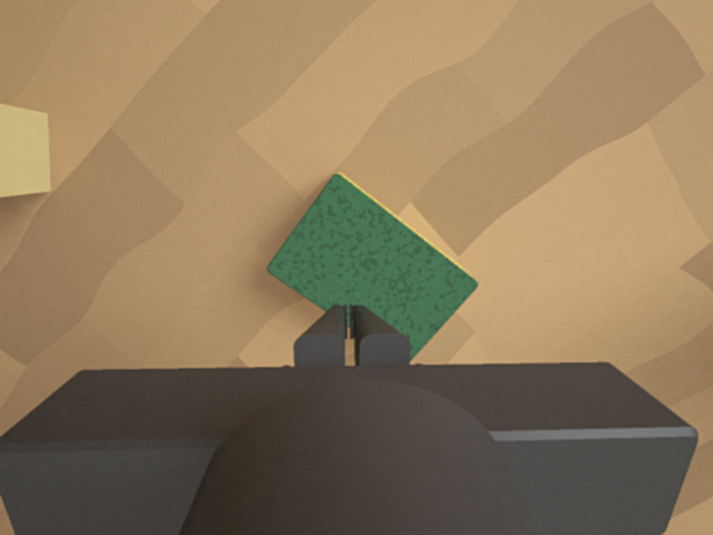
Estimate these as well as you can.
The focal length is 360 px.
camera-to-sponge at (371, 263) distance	0.222 metres
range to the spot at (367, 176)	0.238 metres
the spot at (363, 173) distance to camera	0.237 metres
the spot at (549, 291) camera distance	0.265 metres
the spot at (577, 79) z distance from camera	0.224 metres
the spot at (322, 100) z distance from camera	0.224 metres
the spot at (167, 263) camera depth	0.252 metres
